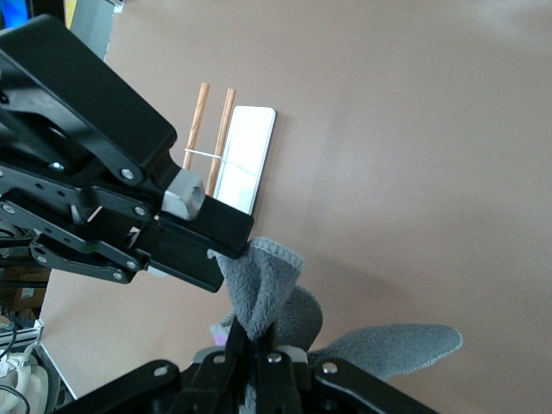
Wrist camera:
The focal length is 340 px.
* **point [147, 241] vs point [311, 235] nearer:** Point [147, 241]
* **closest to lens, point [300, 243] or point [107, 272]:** Point [107, 272]
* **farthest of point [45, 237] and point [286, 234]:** Point [286, 234]
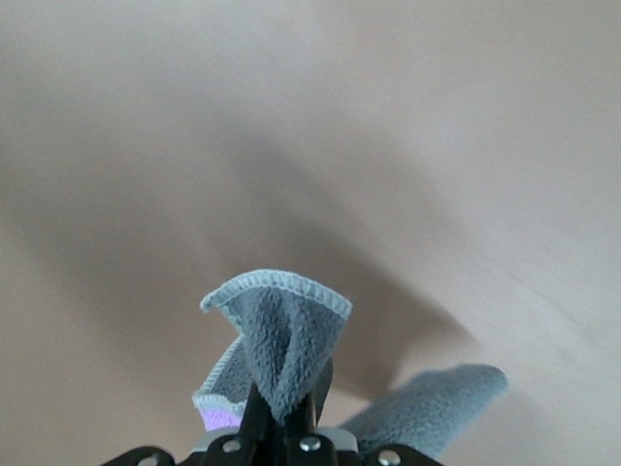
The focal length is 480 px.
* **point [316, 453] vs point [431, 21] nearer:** Point [316, 453]
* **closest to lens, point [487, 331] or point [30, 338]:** Point [487, 331]
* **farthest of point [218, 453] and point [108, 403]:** Point [108, 403]
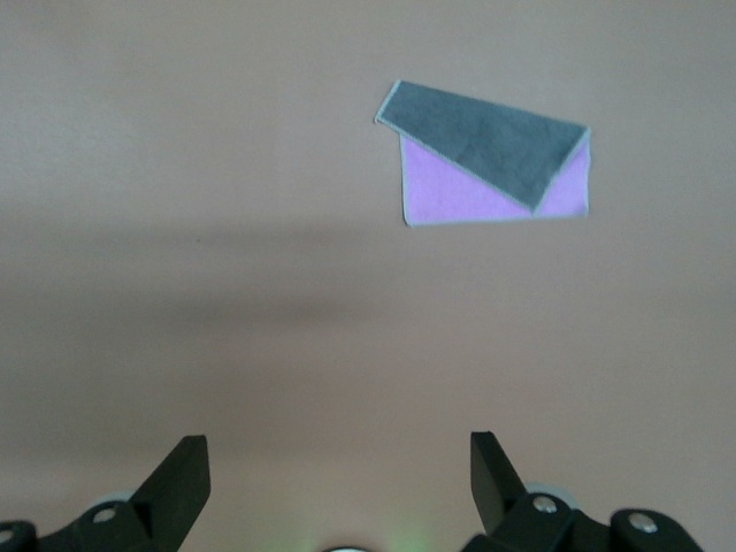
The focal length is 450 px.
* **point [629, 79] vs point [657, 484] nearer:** Point [629, 79]
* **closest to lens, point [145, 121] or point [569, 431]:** Point [145, 121]
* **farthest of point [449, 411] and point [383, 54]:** Point [449, 411]
